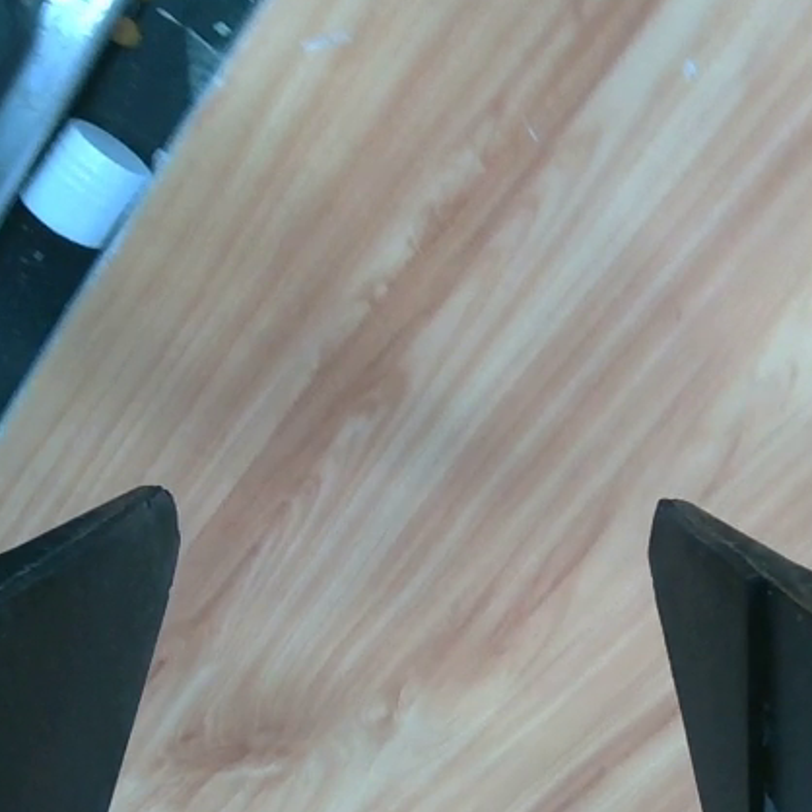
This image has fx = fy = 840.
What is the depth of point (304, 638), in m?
0.261
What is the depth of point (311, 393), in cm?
21.8
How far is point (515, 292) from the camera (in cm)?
21.6
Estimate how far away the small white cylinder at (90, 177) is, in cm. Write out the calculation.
Real size: about 2.5 cm
Endpoints: (54, 232), (116, 140)
Apparent size = sqrt((116 - 54)^2 + (232 - 140)^2) = 111 px
Distance = focal length * real size / apparent size = 840 * 2.5 / 111 = 18.9 cm
